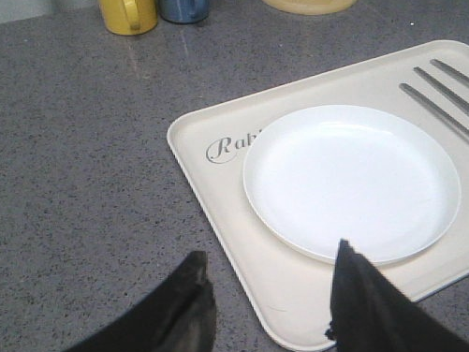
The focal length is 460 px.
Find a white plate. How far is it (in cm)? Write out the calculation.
Location: (353, 173)
Edges: (244, 180), (460, 187)
Apparent span = sqrt((460 - 244)^2 + (187 - 180)^2) = 216 px
True span ≈ 18.3 cm
Depth = focal length * true span / apparent span = 460 * 18.3 / 216 = 39.0 cm
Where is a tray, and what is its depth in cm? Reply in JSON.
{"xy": [286, 284], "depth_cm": 33.8}
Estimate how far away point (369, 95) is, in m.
0.500
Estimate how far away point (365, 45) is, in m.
0.571
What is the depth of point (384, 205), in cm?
39.0
